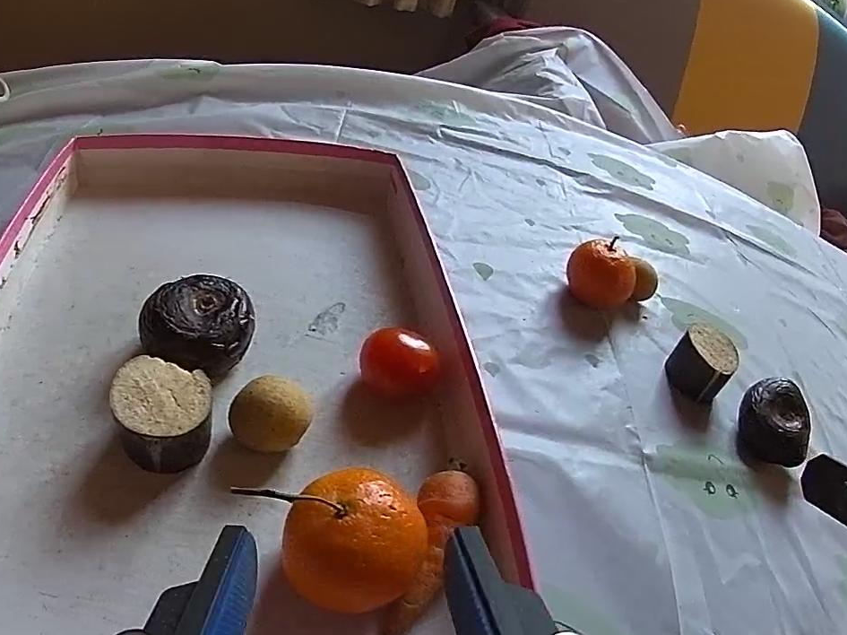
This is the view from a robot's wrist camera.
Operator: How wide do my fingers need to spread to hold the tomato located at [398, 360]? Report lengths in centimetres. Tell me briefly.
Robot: I'd put it at 2.9 centimetres.
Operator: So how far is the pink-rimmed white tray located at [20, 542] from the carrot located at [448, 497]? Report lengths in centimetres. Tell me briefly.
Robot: About 13.6 centimetres, straight-line.
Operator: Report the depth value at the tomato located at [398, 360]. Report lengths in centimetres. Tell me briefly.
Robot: 19.3 centimetres, roughly.
